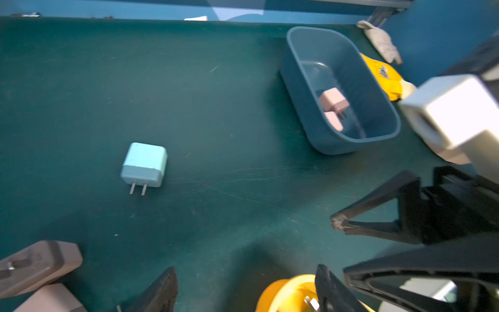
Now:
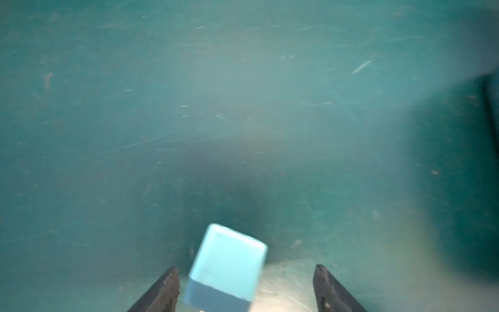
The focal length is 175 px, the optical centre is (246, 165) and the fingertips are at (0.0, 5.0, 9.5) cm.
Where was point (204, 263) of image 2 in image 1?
[129, 155]
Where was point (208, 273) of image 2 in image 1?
[133, 160]
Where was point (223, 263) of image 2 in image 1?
[140, 154]
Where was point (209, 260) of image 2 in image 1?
[133, 155]
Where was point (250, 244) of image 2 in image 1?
[154, 144]
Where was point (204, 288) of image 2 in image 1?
[131, 167]
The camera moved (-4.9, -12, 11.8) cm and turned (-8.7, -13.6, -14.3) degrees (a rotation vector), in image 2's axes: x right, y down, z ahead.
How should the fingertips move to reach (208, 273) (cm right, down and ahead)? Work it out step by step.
Same point in image 1: (133, 160)
Lens distortion: small
With the camera's turn undone = (133, 160) rotated by (8.7, 13.6, 14.3) degrees = (190, 115)
Shift in y = 115 - 273 = -158 px
Pixels from centre = 115 - 165 = -50 px
Depth = (focal length · move down - pixels from centre · move ahead) / shift = (175 · (-12) - (-50) · 11.8) / (-158) = (-2100 - (-590)) / (-158) = -1510 / (-158) = 9.6 cm
Right of the camera ≈ -2.1 cm
Down from the camera ≈ 5.5 cm
Offset = (right, down, depth) - fingertips = (-2.1, 5.5, 9.6) - (0.0, 5.0, 9.5) = (-2.1, 0.5, 0.1) cm
If I closed now, would that point be between the fingertips? maybe
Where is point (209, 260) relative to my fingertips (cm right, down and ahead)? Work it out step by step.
Same point in image 1: (133, 155)
Lens distortion: small
With the camera's turn undone = (133, 155) rotated by (8.7, 13.6, 14.3) degrees = (191, 110)
Shift in y = 110 - 260 = -150 px
Pixels from centre = 110 - 165 = -55 px
Depth = (focal length · move down - pixels from centre · move ahead) / shift = (175 · (-12) - (-55) · 11.8) / (-150) = (-2100 - (-649)) / (-150) = -1451 / (-150) = 9.7 cm
Right of the camera ≈ -2.1 cm
Down from the camera ≈ 4.9 cm
Offset = (right, down, depth) - fingertips = (-2.1, 4.9, 9.7) - (0.0, 5.0, 9.5) = (-2.1, -0.1, 0.2) cm
If I closed now, would that point be between the fingertips? maybe
